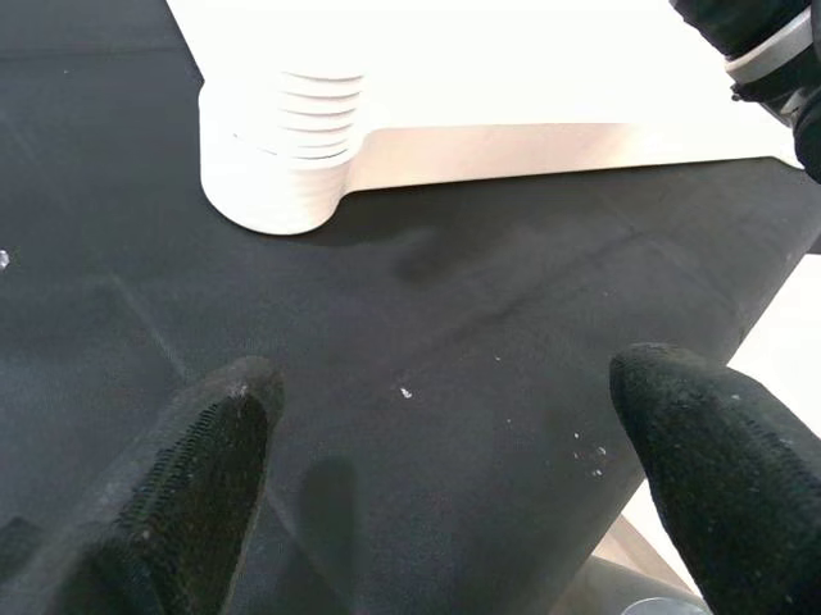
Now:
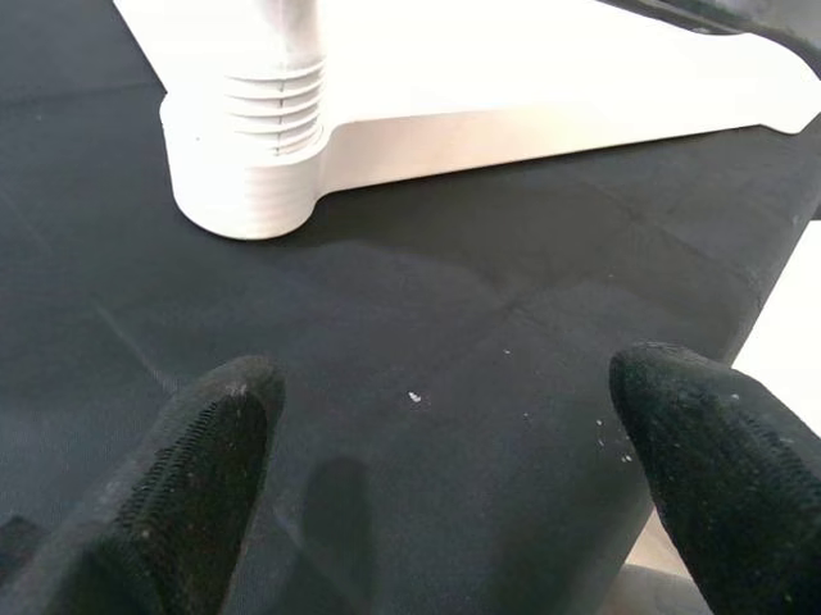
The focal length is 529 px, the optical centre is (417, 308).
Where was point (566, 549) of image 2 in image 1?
[532, 551]
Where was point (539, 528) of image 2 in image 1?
[509, 530]
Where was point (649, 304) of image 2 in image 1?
[639, 325]
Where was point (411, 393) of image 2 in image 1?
[403, 390]
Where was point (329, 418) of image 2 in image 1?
[325, 407]
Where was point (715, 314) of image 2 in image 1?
[699, 341]
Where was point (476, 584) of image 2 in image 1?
[446, 576]
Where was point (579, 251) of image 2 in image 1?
[578, 266]
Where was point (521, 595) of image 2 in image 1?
[486, 589]
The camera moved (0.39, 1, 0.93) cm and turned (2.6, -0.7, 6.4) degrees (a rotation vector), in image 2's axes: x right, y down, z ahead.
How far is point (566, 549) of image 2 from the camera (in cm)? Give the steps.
Match in image 1: (532, 551)
Lens distortion: small
With the camera's turn undone = (532, 551) rotated by (-2.6, 0.7, -6.4) degrees = (570, 566)
Disparity in y = 566 - 549 = 17 px
Pixels from centre = 566 - 308 = 258 px
Depth = (focal length · move down - pixels from centre · move ahead) / disparity = (529 · 1 - 258 · 0.93) / 17 = (529 - 239.94) / 17 = 289.06 / 17 = 17.0 cm
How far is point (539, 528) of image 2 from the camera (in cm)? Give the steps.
Match in image 1: (509, 530)
Lens distortion: small
With the camera's turn undone = (509, 530) rotated by (-2.6, 0.7, -6.4) degrees = (544, 547)
Disparity in y = 547 - 528 = 19 px
Pixels from centre = 547 - 308 = 239 px
Depth = (focal length · move down - pixels from centre · move ahead) / disparity = (529 · 1 - 239 · 0.93) / 19 = (529 - 222.27) / 19 = 306.73 / 19 = 16.1 cm
